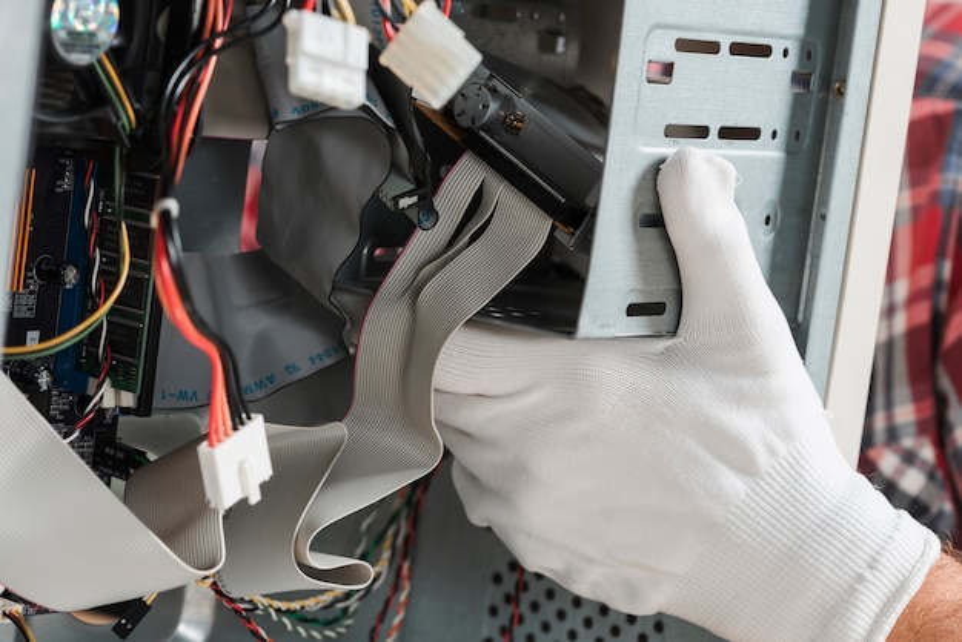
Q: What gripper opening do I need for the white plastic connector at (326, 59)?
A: 2.4 centimeters
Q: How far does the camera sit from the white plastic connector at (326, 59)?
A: 43.4 centimeters
